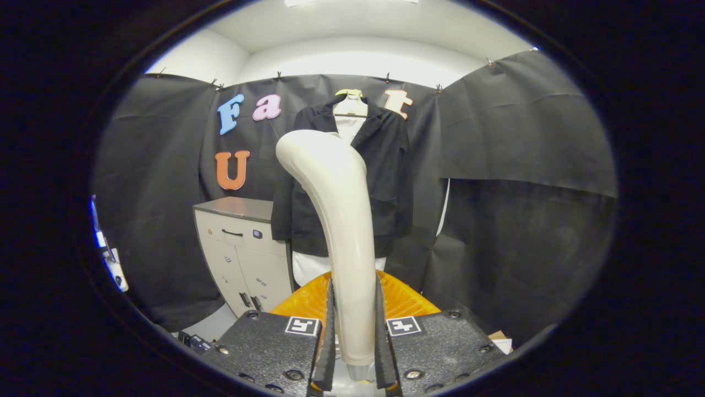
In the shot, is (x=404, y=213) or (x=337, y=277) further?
(x=404, y=213)

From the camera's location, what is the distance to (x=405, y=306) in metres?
0.079

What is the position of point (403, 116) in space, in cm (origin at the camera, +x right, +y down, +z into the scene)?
(31.1, -64.5, 103.4)

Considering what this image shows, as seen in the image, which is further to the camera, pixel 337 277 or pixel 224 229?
pixel 224 229

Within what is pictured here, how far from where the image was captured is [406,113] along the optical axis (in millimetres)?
1036

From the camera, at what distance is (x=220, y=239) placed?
1.933 ft

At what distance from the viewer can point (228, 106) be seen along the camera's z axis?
0.864m

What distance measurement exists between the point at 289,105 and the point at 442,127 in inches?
39.47

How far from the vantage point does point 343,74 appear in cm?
94.1

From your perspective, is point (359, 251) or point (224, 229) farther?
point (224, 229)

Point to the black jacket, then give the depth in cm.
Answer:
(385, 176), 58.8 cm

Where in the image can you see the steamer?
(341, 220)

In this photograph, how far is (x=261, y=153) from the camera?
96.8cm

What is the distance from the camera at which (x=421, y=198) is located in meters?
1.100

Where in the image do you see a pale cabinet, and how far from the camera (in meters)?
[242,253], 0.607 meters

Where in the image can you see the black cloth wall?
[523,165]

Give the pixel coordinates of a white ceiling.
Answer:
[358, 27]

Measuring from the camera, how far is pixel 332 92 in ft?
3.141

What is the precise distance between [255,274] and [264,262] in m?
0.108

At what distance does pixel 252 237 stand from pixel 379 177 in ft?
1.811

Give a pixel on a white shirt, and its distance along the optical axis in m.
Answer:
(348, 128), 0.585 m

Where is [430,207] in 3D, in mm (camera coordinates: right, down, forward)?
(484, 52, 1100)

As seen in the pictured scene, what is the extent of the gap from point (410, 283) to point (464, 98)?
1.435 m
